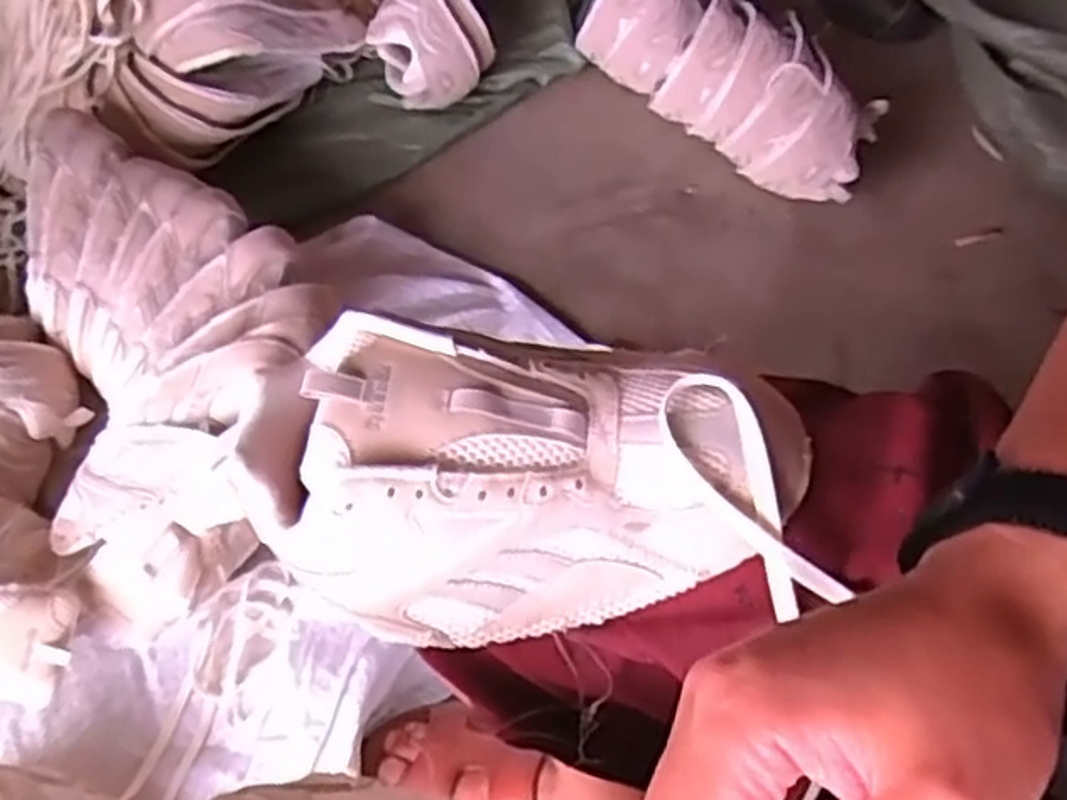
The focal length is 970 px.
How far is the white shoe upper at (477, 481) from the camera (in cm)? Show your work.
Edges: (237, 458), (778, 535)
True size ≈ 23.7 cm
Apparent size = √((778 − 237)² + (535 − 458)²) = 546 px
Distance from the camera = focal length × true size ÷ apparent size = 970 × 23.7 ÷ 546 = 42.1 cm
